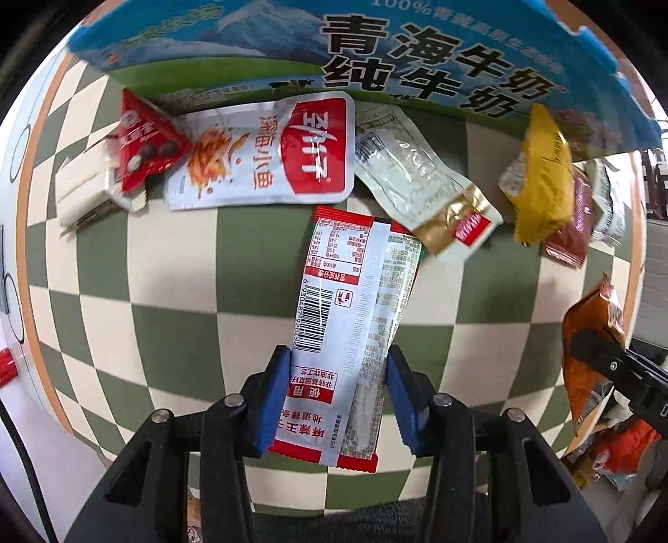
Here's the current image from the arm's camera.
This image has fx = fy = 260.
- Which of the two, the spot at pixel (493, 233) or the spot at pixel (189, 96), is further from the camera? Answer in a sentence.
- That's the spot at pixel (493, 233).
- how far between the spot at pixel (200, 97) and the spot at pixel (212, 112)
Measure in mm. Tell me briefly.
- 14mm or so.
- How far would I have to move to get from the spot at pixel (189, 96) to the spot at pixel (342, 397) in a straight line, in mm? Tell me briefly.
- roughly 187mm
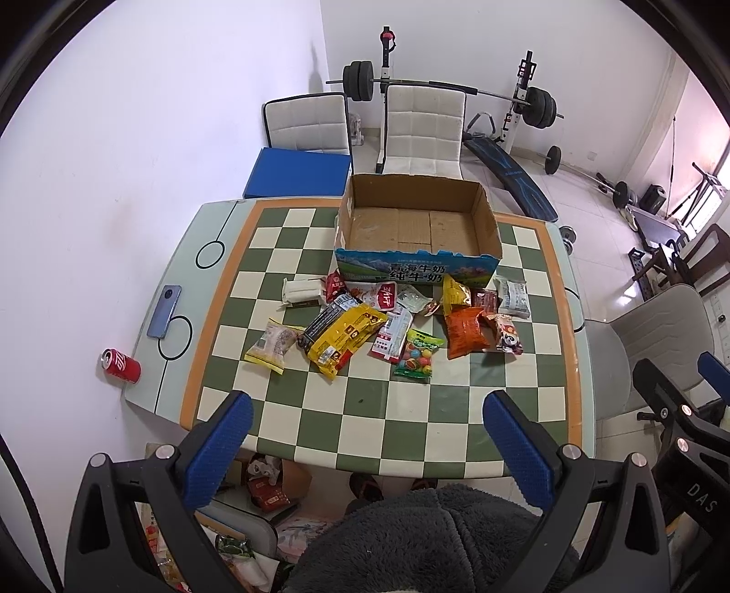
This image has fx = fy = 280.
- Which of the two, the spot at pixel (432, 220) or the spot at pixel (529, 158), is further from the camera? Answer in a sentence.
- That's the spot at pixel (529, 158).
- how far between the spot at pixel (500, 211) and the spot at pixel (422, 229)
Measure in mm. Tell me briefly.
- 1284mm or so.
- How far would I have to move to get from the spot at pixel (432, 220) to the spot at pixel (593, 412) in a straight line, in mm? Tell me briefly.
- roughly 604mm
